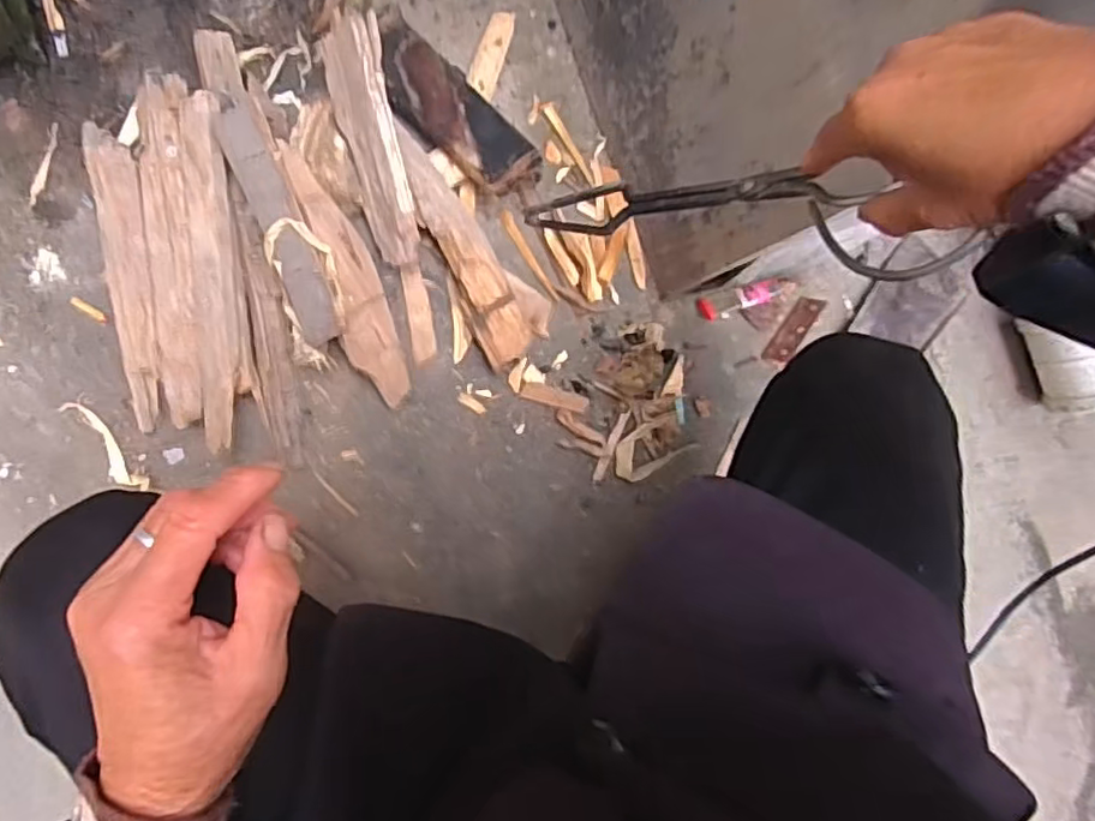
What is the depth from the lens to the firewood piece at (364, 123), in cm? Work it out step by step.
Edge pixels: (343, 13), (396, 269)
Physical size across the view ≈ 21.3 cm
Size in pixels = √((396 - 343)² + (269 - 13)²) = 261 px
Focal length ≈ 750 px
Depth = focal length × physical size / size in pixels = 750 × 21.3 / 261 = 61.2 cm
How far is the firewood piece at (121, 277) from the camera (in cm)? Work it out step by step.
Edge pixels: (92, 121), (149, 434)
Physical size across the view ≈ 26.5 cm
Size in pixels = √((149 - 92)² + (434 - 121)²) = 318 px
Depth = focal length × physical size / size in pixels = 750 × 26.5 / 318 = 62.5 cm
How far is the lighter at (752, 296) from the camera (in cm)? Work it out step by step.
Edge pixels: (696, 310), (797, 286)
Physical size across the view ≈ 9.7 cm
Size in pixels = √((797 - 696)² + (310 - 286)²) = 104 px
Depth = focal length × physical size / size in pixels = 750 × 9.7 / 104 = 70.0 cm
